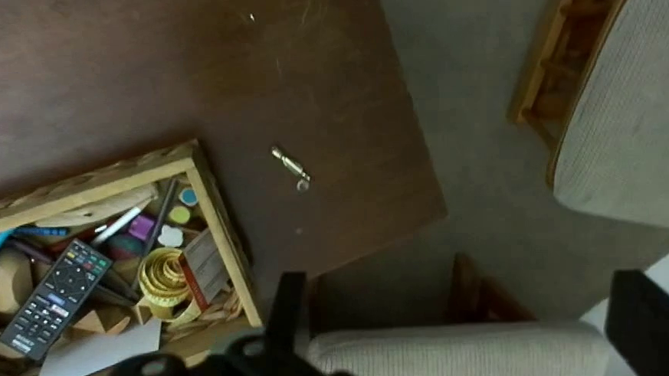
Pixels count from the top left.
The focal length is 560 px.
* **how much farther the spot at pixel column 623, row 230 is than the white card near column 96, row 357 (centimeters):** 78.3
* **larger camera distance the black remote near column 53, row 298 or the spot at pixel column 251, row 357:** black remote near column 53, row 298
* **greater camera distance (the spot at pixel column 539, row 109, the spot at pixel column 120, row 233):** spot at pixel column 539, row 109
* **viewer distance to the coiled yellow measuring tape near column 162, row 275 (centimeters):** 62.0
